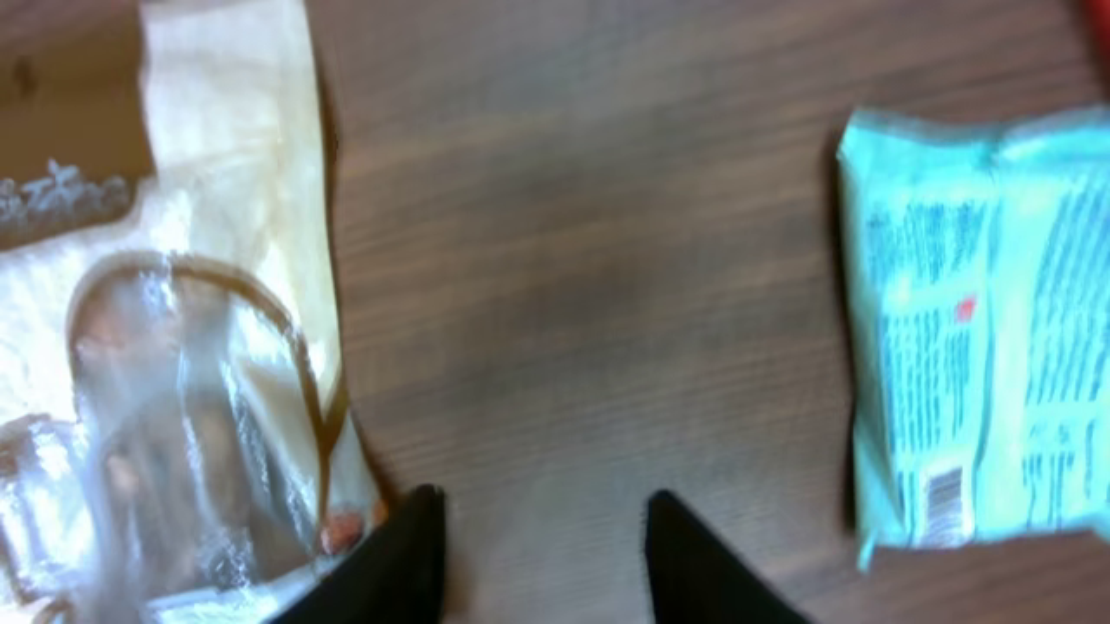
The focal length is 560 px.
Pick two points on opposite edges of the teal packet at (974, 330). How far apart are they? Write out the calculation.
True size ≈ 12.1 cm
Edge pixels: (973, 126), (976, 540)
Size in the image = sqrt((976 - 973)^2 + (540 - 126)^2) = 414 px
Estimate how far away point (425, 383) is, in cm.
17.5
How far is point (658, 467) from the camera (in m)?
0.179
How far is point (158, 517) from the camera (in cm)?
18.6
